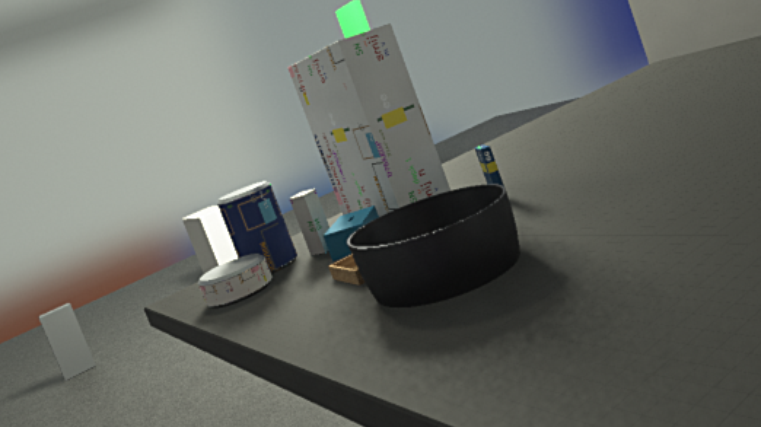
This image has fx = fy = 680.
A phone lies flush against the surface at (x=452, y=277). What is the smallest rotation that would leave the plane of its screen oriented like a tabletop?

81 degrees

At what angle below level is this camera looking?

11 degrees

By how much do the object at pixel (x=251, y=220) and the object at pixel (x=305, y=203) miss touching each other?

1.9 centimetres

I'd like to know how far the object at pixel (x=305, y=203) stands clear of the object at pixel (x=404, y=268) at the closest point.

20.4 centimetres

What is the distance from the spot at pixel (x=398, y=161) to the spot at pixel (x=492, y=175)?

11.7 centimetres

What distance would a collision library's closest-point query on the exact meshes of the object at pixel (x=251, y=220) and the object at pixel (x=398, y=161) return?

10.4 centimetres

